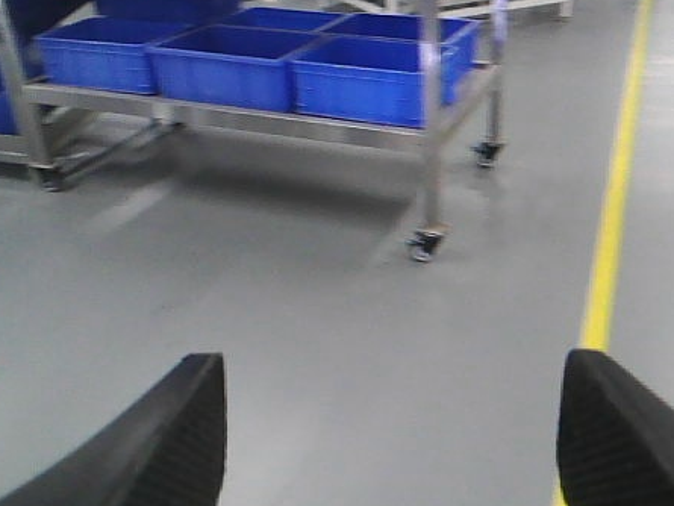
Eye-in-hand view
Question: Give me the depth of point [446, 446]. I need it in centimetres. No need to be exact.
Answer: 133 cm

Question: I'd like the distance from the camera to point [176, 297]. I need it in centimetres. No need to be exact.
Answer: 180 cm

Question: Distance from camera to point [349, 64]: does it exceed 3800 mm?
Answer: no

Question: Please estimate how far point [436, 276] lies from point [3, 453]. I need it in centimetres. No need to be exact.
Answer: 100 cm

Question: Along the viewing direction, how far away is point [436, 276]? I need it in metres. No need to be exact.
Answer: 1.81 m

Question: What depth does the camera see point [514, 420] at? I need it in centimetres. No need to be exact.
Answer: 138 cm

